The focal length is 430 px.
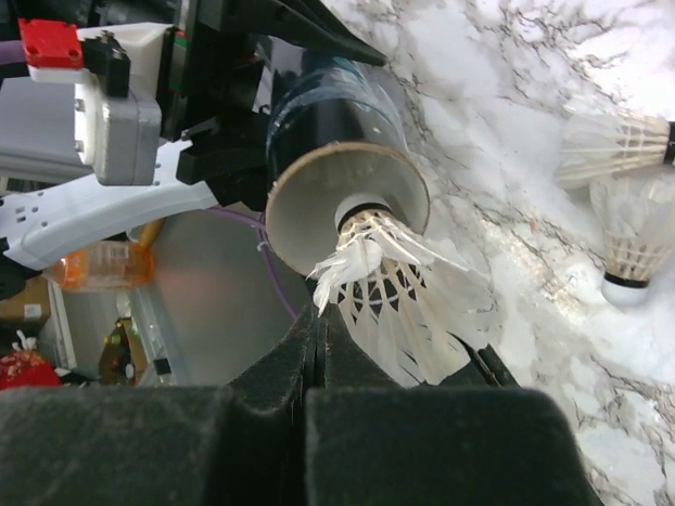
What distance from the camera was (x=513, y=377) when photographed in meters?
0.349

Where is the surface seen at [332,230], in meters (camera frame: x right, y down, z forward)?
(-0.002, -0.010, 0.181)

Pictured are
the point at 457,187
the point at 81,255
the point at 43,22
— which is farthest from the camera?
the point at 81,255

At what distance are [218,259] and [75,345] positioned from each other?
5.193 ft

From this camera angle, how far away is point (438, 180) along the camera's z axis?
401mm

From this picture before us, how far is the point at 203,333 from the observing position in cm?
68.6

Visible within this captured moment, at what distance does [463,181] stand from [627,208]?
152mm

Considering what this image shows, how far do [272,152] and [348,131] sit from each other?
0.038 meters

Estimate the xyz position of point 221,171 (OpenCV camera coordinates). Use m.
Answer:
(-0.073, -0.052, 0.271)

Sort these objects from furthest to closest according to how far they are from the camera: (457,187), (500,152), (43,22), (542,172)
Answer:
(457,187), (500,152), (542,172), (43,22)

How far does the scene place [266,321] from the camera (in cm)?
57.3

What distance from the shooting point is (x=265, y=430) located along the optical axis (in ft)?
0.152

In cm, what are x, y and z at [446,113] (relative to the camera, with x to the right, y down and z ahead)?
(10.2, -13.1, 39.6)

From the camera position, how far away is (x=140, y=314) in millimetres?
842

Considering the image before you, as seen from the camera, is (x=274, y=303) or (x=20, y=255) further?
(x=274, y=303)

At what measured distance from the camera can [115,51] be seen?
167 millimetres

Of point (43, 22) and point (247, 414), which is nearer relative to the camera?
point (247, 414)

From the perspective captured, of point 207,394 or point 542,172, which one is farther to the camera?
point 542,172

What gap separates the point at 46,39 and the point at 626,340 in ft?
1.205

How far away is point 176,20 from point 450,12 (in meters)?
0.285

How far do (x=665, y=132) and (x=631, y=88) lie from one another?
0.183 feet

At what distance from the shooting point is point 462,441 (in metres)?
0.031

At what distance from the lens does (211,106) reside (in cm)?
26.6
